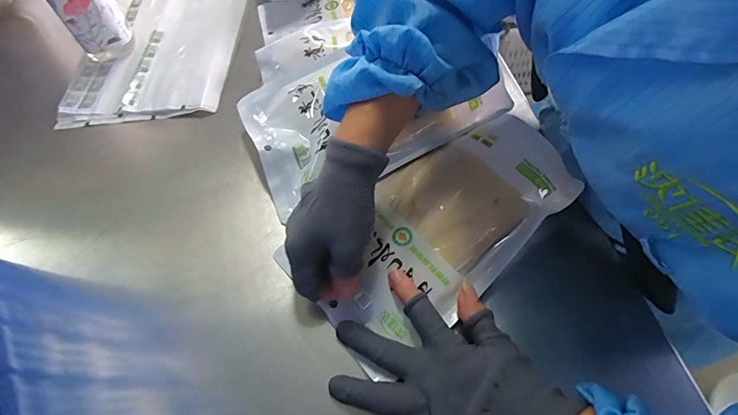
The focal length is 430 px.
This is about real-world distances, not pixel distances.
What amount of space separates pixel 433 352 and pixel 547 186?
0.176 meters

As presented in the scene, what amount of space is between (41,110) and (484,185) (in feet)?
2.533

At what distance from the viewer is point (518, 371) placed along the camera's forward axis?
29.2 cm

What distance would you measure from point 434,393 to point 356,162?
0.567ft

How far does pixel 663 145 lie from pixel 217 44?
0.520 m

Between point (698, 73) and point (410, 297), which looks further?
point (410, 297)

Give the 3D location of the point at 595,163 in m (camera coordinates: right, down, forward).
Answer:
(0.148, -0.029, 0.280)

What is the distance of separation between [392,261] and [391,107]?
5.11 inches

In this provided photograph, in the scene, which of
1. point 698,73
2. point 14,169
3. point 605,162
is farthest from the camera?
point 14,169

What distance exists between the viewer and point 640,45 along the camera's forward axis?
0.187m

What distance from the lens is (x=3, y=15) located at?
2.138 ft

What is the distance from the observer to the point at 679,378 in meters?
0.339

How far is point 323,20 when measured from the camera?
53.8 centimetres

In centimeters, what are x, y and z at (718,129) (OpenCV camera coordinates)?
(15.0, -3.4, 18.4)

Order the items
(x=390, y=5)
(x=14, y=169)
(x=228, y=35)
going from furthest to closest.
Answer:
(x=14, y=169)
(x=228, y=35)
(x=390, y=5)

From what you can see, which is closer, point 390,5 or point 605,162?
point 605,162

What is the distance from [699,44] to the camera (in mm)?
171

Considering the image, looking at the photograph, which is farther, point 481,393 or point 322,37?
point 322,37

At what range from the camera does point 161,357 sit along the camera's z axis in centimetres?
61.0

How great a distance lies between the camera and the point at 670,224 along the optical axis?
24.6 cm

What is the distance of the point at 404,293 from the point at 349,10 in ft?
1.261

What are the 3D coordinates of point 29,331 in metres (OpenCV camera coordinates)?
(-0.341, 0.125, 0.431)

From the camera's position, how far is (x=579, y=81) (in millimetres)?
241
